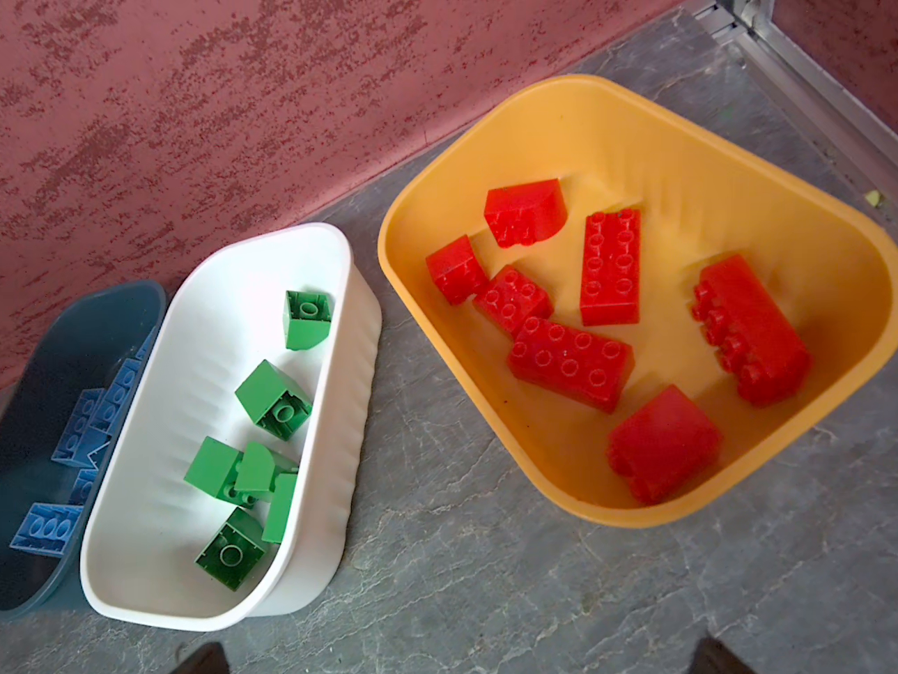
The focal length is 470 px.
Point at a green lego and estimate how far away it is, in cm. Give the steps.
Location: (275, 403)
Opposite edges: (254, 422), (293, 380)
Apparent span = sqrt((293 - 254)^2 + (422 - 380)^2) = 57 px
Real span ≈ 3.7 cm
Distance from the camera = focal length * real span / apparent span = 470 * 3.7 / 57 = 30.5 cm
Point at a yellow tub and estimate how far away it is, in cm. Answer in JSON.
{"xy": [573, 129], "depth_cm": 30.4}
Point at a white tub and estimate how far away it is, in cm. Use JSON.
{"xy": [155, 522], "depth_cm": 32.5}
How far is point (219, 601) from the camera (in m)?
0.30
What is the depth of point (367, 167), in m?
0.46
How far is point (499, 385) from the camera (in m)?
0.29
